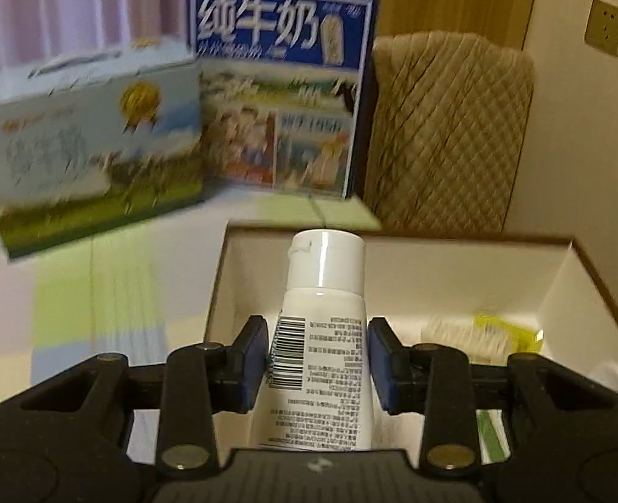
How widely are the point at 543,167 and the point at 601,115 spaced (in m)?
0.185

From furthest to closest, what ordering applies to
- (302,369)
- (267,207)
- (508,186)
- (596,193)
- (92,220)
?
(508,186), (596,193), (267,207), (92,220), (302,369)

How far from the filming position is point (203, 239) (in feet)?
1.780

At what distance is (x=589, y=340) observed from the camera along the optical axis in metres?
0.367

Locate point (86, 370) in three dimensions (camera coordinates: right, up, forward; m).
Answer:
(-0.049, -0.027, 0.089)

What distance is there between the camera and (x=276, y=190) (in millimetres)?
628

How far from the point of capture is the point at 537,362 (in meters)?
0.091

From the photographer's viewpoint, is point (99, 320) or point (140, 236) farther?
point (140, 236)

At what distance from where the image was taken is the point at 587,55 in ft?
2.204

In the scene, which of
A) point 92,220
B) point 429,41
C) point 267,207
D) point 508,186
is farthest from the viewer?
point 508,186

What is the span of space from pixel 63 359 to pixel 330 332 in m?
0.360

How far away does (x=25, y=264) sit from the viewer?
0.475 meters

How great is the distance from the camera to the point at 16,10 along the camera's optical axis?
0.991 m

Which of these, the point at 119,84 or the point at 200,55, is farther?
the point at 200,55

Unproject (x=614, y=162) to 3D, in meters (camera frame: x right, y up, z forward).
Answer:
(0.564, 0.156, 0.691)

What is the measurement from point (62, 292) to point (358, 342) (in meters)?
0.426

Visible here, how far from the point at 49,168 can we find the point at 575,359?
23.22 inches

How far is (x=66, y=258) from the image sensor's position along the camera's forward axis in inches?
19.40

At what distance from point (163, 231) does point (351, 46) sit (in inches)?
12.59

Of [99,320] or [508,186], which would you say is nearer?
[99,320]

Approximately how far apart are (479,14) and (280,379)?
0.798 m

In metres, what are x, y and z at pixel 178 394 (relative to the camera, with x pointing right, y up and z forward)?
(-0.025, -0.028, 0.082)

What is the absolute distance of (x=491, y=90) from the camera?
757 millimetres
